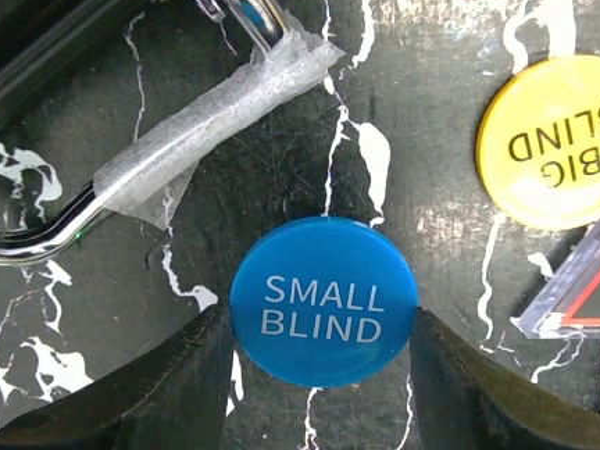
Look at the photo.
Question: Tell which is farther away: the point at (227,46) or the point at (14,21).
(A) the point at (227,46) (B) the point at (14,21)
Answer: (A) the point at (227,46)

Question: what is distance of the point at (93,127) to the camera
(A) 8.8 cm (B) 16.1 cm
Answer: (B) 16.1 cm

Question: i need the depth for the point at (431,161)
(A) 16.0 cm (B) 9.0 cm (C) 28.8 cm
Answer: (A) 16.0 cm

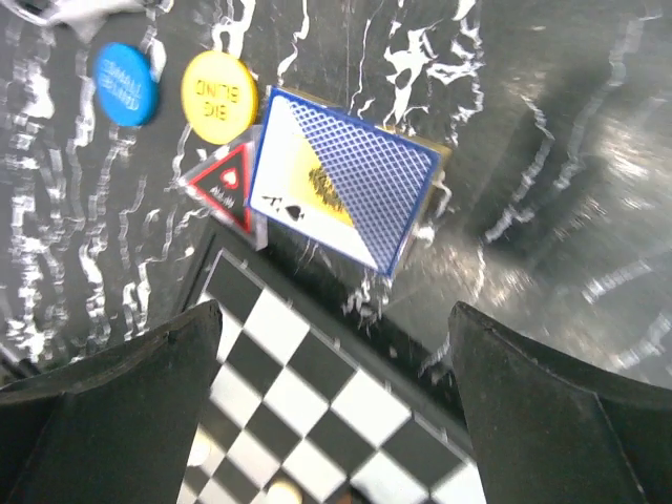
Question: Tell which is farther away: the point at (204,355) or the point at (582,433).
(A) the point at (204,355) (B) the point at (582,433)
Answer: (A) the point at (204,355)

Question: what is distance of the point at (541,246) to the camera
(A) 18.5 cm (B) 38.3 cm
Answer: (A) 18.5 cm

Question: i need the depth for the point at (425,232)
(A) 31.5 cm (B) 47.9 cm (C) 20.8 cm (D) 13.7 cm
Answer: (C) 20.8 cm

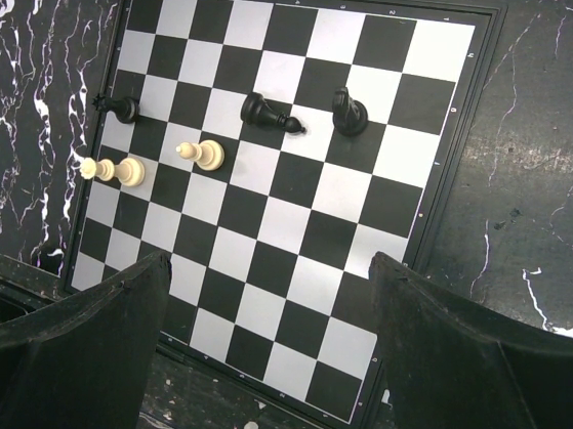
Question: Tell which is farther away: the point at (462,73) or the point at (179,207).
(A) the point at (179,207) (B) the point at (462,73)
Answer: (A) the point at (179,207)

Question: what is distance of the point at (173,110) to the camera
(A) 33.8 cm (B) 8.1 cm (C) 16.6 cm
Answer: (A) 33.8 cm

Question: i need the depth for the point at (328,156)
(A) 29.1 cm (B) 8.5 cm (C) 4.6 cm (D) 15.7 cm
Answer: (A) 29.1 cm

